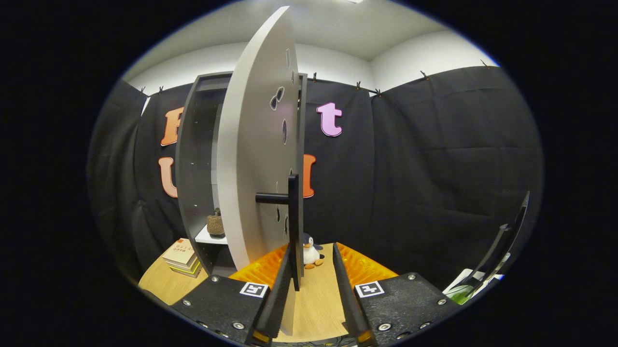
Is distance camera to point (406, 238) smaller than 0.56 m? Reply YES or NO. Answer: NO
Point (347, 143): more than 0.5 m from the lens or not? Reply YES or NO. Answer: YES
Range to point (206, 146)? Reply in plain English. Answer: Approximately 0.516 m.
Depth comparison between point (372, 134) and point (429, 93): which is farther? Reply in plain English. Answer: Looks like point (372, 134).
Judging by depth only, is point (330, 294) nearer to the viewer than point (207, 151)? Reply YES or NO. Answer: YES
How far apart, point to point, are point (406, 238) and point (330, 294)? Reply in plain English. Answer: Roughly 0.599 m in a straight line.
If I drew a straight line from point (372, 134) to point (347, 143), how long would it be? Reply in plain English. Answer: Somewhere around 0.201 m.
